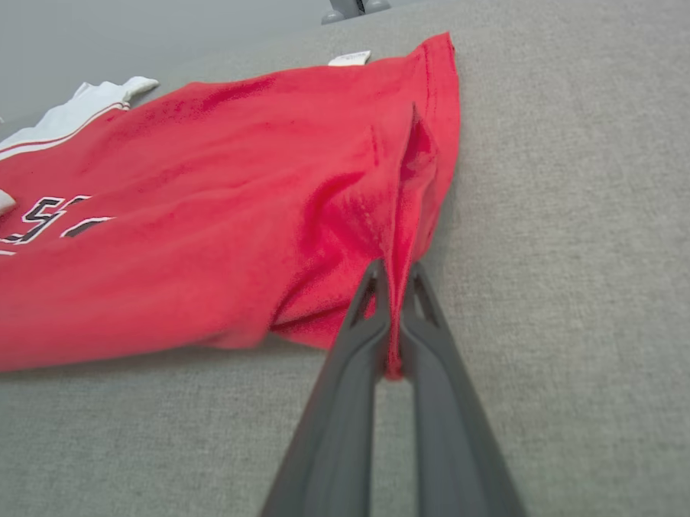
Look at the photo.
Question: From this vantage point, how far off is pixel (460, 62)?
1. 9.9 cm 2. 4.5 cm 3. 21.7 cm
Answer: 3.

Question: Is distance camera to pixel (154, 117) smaller than 12 cm?
1. No 2. Yes
Answer: 1.

Question: What's the z-distance of pixel (108, 343) from the camera?
1. 9.9 cm 2. 3.0 cm 3. 5.5 cm 4. 17.8 cm
Answer: 4.

Question: In the actual world, pixel (154, 117) is how far from pixel (516, 53)?
1. 24.1 cm 2. 38.5 cm 3. 61.3 cm
Answer: 1.

Question: What depth would a depth sensor at the camera report for pixel (516, 53)?
1. 30.3 cm 2. 13.9 cm 3. 20.5 cm
Answer: 3.

Question: Estimate the camera's range to pixel (450, 214).
1. 4.9 cm 2. 16.3 cm 3. 9.0 cm 4. 29.6 cm
Answer: 2.

Question: How far from the camera would you say pixel (511, 21) is?
1. 22.7 cm 2. 11.6 cm 3. 6.0 cm
Answer: 1.

